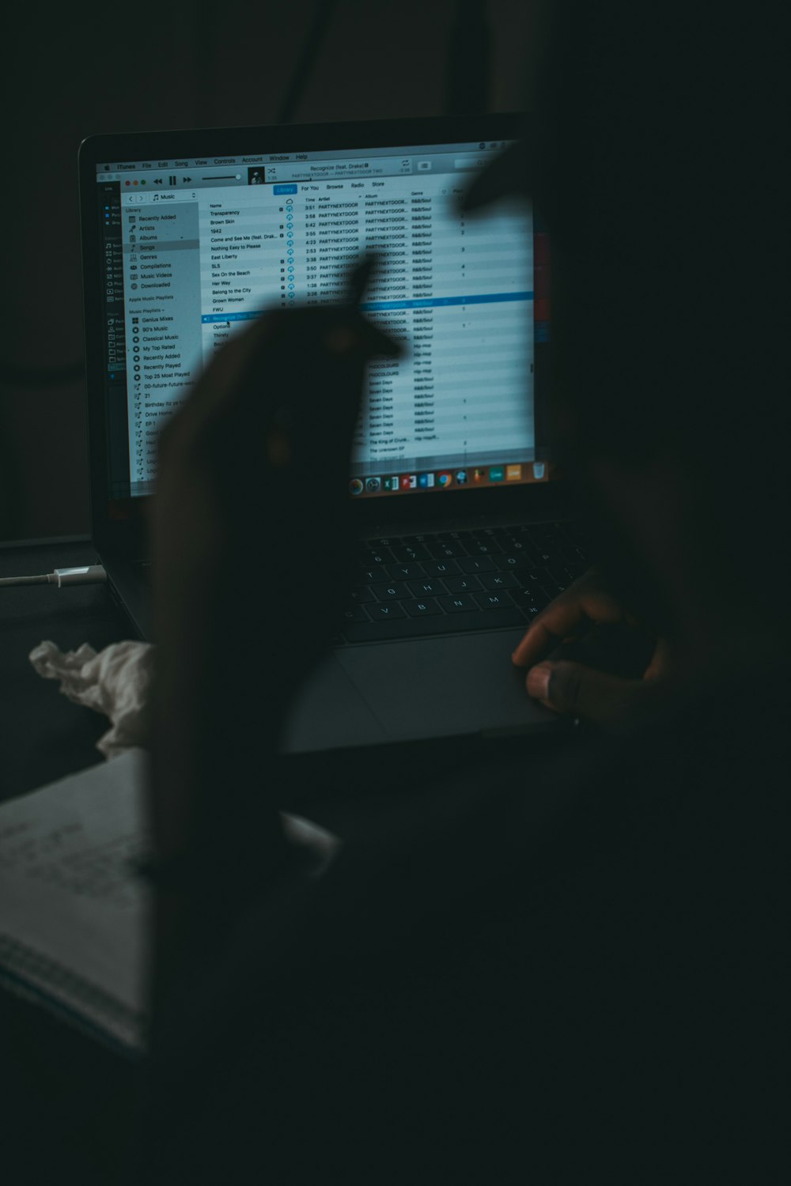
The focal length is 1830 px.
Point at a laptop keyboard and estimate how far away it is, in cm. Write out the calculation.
Location: (459, 580)
Edges: (348, 604), (584, 554)
Apparent size = √((584 − 348)² + (604 − 554)²) = 241 px
Actual size ≈ 12.7 cm
Depth = focal length × actual size ÷ apparent size = 1830 × 12.7 ÷ 241 = 96.4 cm
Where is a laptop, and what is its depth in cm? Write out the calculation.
Location: (416, 405)
Edges: (217, 130), (516, 732)
Apparent size = √((516 − 217)² + (732 − 130)²) = 672 px
Actual size ≈ 36.2 cm
Depth = focal length × actual size ÷ apparent size = 1830 × 36.2 ÷ 672 = 98.6 cm
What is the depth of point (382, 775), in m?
0.815
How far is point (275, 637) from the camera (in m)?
0.647
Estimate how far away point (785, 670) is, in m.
0.580
